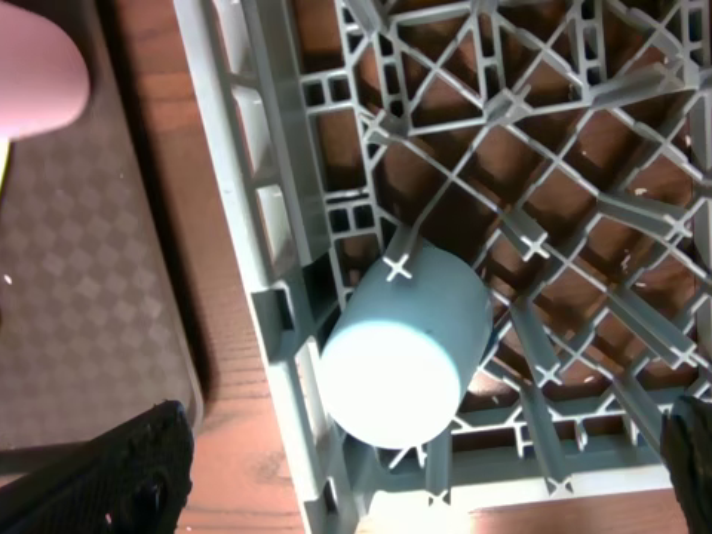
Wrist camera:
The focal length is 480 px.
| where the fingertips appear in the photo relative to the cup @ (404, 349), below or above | below |
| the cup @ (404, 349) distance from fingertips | 8.4cm |
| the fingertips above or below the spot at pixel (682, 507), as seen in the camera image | above |
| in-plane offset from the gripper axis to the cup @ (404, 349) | 0.6cm left; 3.1cm down |
